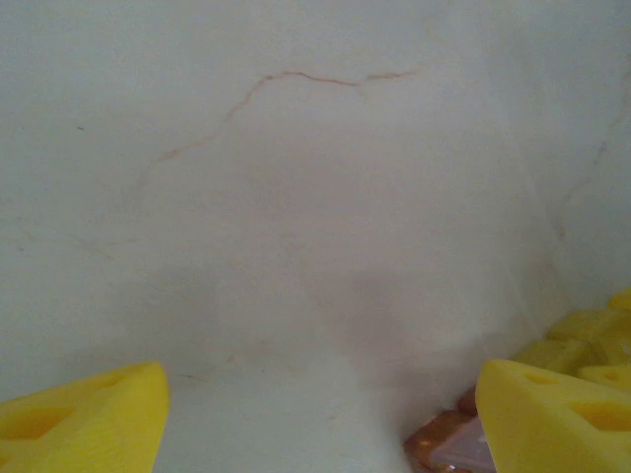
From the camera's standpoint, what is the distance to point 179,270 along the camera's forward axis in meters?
0.13

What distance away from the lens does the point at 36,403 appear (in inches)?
2.72

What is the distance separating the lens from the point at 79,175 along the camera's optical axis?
0.12m

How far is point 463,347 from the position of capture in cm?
16.2

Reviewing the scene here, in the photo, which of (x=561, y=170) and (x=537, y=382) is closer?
(x=537, y=382)

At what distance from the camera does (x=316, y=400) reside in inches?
5.38

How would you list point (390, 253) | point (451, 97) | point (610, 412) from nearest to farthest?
point (610, 412) → point (390, 253) → point (451, 97)

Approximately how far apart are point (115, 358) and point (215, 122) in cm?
8.5

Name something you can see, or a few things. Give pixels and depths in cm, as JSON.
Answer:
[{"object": "dark red box", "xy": [437, 441], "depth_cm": 13.9}]

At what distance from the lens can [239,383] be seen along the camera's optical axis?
0.422 ft

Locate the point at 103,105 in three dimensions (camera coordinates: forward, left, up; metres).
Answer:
(0.128, 0.071, 0.043)

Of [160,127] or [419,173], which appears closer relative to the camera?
[160,127]

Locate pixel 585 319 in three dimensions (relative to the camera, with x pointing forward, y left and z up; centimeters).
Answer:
(17.1, -12.0, -3.7)

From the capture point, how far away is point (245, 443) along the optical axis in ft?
0.41

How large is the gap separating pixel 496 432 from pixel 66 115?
15.1cm

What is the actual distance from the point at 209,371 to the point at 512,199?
0.15 m

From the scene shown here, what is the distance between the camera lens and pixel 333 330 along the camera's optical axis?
5.63 inches

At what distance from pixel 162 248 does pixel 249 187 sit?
3.7 centimetres
